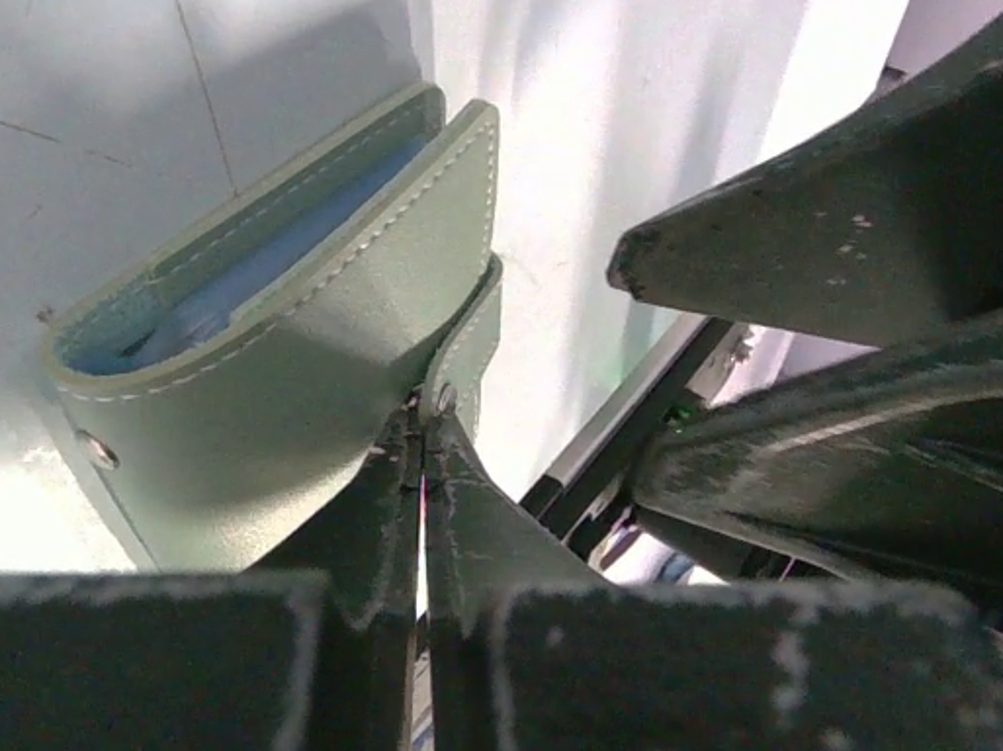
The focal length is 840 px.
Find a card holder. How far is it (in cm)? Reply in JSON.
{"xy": [264, 390], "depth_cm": 11.8}
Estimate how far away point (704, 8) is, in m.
0.224
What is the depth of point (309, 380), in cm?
12.5
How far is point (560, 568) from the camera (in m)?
0.080
